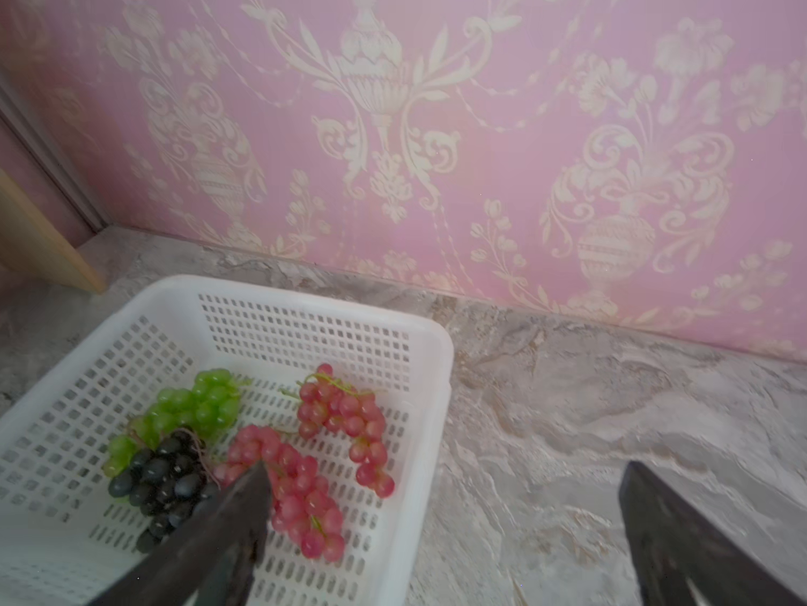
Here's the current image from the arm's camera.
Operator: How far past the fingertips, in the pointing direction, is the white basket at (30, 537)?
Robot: That'd be 0.113 metres.
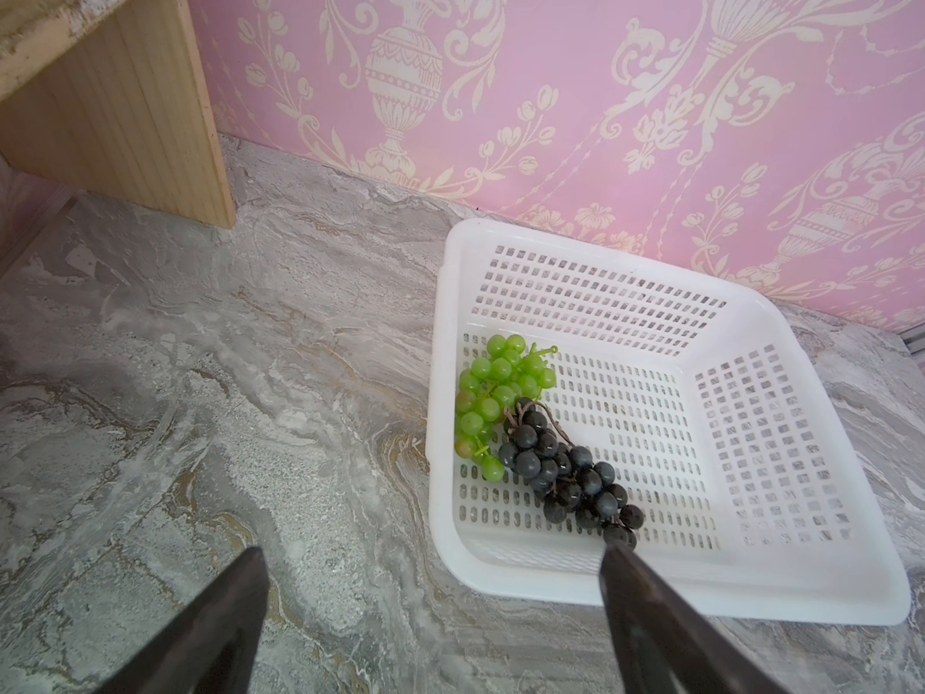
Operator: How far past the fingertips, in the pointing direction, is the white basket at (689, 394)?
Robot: That'd be 0.302 metres.
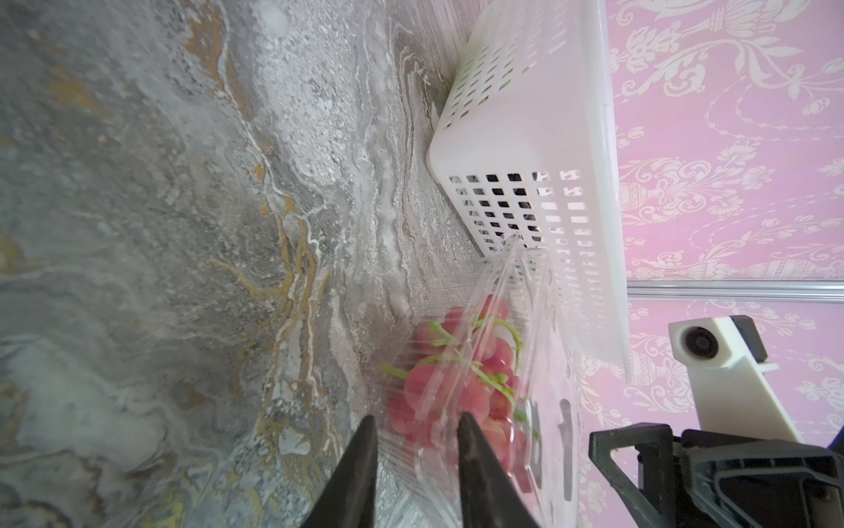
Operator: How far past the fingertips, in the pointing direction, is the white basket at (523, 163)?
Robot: That'd be 0.095 metres.
